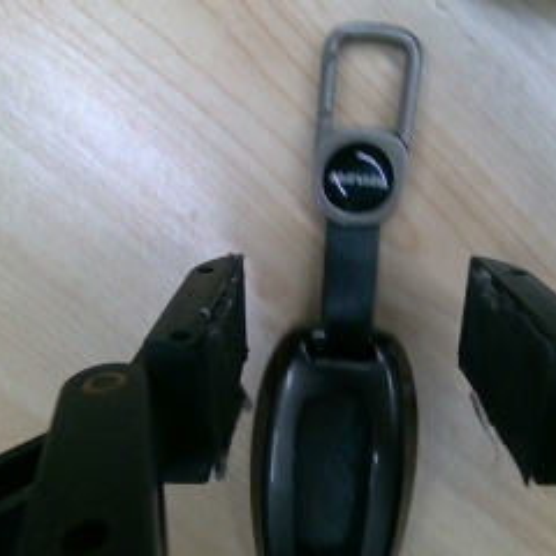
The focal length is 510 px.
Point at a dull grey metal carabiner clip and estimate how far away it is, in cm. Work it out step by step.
Pixel: (360, 154)
Edge pixels: (317, 121), (412, 129)
Apparent size = √((412 - 317)² + (129 - 121)²) = 95 px
Actual size ≈ 2.2 cm
Depth = focal length · actual size / apparent size = 510 · 2.2 / 95 = 11.8 cm
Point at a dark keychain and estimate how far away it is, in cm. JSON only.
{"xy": [337, 406], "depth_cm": 11.5}
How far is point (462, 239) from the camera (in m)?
0.123
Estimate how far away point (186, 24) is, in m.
0.113
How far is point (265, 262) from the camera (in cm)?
12.6
